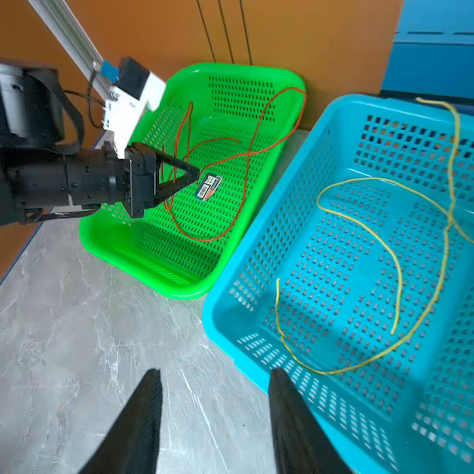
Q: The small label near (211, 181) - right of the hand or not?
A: No.
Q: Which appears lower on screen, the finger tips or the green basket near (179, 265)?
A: The finger tips.
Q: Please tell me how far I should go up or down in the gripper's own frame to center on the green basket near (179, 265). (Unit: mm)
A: Down 162 mm.
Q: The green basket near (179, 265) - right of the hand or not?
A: No.
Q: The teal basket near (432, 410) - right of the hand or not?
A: Yes.
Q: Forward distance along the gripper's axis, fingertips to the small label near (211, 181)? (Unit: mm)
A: Approx. 426 mm.
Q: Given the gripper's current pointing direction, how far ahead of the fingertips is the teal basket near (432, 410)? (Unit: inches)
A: Approx. 4.1 in.
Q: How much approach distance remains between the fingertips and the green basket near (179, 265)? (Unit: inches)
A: Approx. 12.5 in.
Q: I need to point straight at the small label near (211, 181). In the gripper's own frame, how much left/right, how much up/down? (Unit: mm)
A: Left 22 mm and down 57 mm.
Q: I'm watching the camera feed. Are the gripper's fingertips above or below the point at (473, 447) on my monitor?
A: Above.
